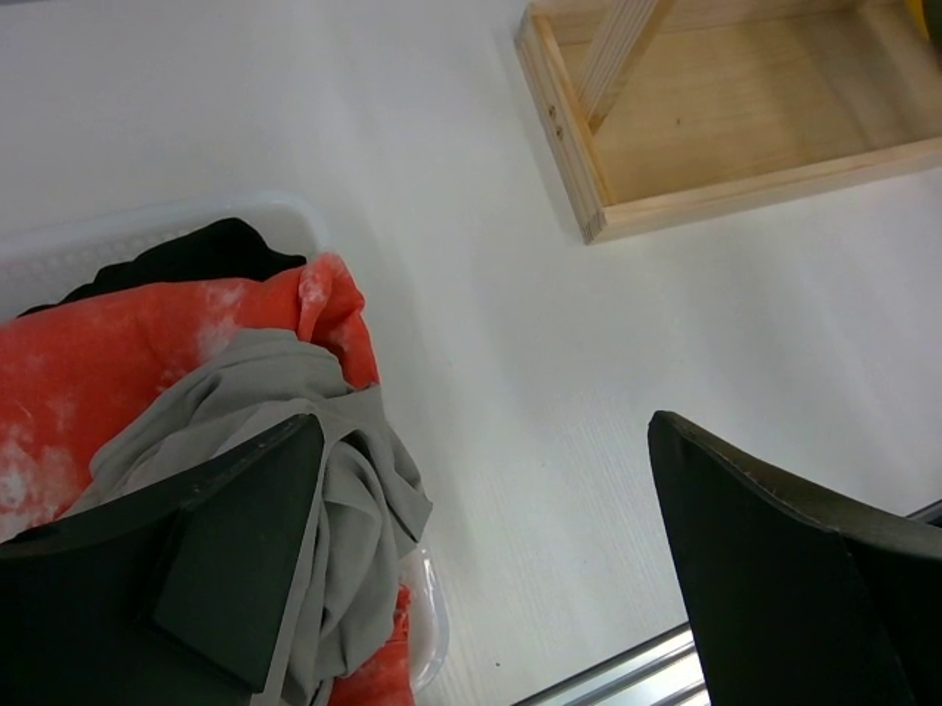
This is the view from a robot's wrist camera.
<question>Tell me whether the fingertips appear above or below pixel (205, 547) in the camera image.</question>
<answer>above</answer>
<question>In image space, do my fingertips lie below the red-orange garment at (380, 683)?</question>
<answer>no</answer>
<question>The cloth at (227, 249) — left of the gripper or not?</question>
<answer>yes</answer>
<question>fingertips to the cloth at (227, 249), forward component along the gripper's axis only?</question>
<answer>0.202 metres</answer>
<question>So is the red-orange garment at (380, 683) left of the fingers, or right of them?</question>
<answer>left</answer>
